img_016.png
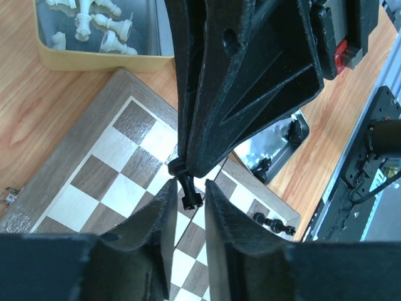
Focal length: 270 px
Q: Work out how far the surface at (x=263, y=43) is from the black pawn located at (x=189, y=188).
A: roughly 8.0 cm
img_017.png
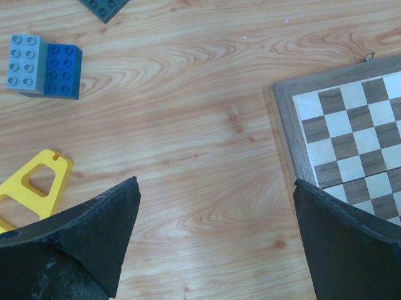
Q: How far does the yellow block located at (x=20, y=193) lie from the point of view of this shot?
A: roughly 33.1 cm
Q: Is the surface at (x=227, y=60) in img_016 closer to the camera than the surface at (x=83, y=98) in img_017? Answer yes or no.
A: yes
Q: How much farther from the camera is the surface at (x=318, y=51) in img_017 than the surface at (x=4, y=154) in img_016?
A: 14.2 cm
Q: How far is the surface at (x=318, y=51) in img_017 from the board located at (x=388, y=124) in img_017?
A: roughly 13.4 cm
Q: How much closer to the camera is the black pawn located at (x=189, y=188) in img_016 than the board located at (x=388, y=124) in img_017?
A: 18.4 cm
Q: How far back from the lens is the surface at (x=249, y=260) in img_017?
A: roughly 34.2 cm
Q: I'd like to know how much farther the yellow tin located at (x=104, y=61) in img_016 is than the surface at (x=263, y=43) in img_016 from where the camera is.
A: roughly 11.5 cm
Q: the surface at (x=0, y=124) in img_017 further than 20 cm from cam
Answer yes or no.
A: yes
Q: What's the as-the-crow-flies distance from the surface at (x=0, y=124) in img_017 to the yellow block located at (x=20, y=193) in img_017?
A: roughly 9.5 cm
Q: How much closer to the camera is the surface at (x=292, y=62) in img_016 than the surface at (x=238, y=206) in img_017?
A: 22.5 cm
